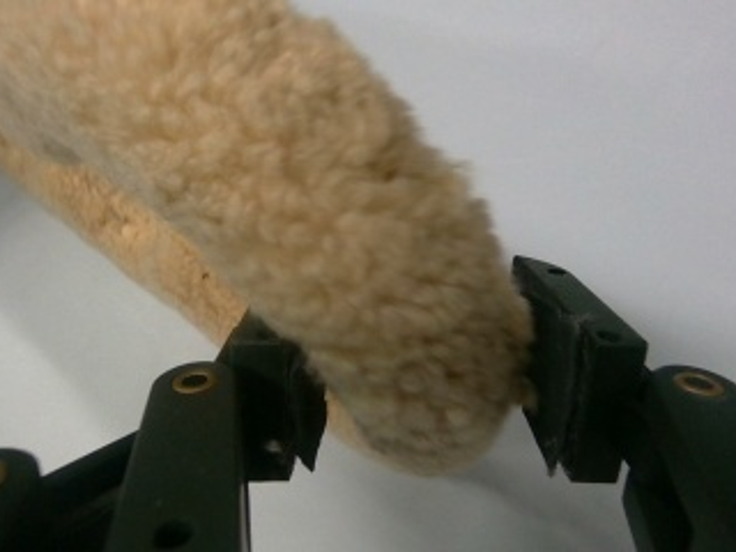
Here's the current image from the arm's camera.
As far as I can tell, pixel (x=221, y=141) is 3 in from the camera.
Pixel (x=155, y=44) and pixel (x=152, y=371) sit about 6 in from each other.
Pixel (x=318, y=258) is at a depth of 3 in.
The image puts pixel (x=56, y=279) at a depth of 9 in.
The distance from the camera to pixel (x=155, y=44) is 3 in.
